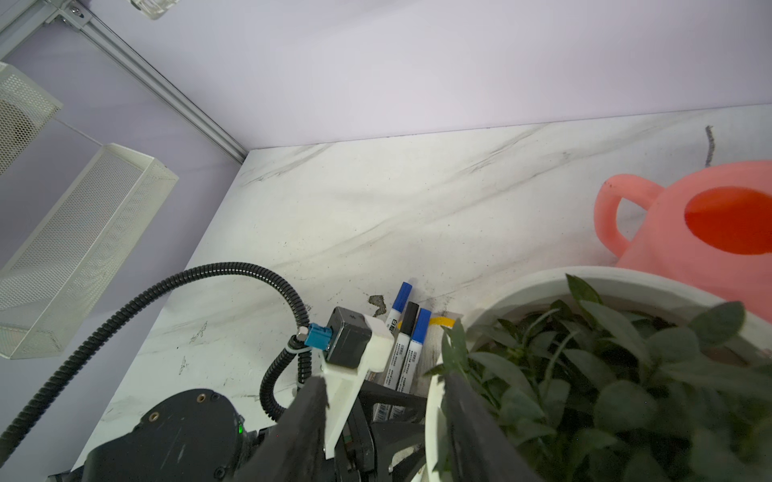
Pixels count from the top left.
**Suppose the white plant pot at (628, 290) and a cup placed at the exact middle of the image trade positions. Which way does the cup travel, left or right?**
Right.

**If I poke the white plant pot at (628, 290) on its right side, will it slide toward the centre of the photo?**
Yes.

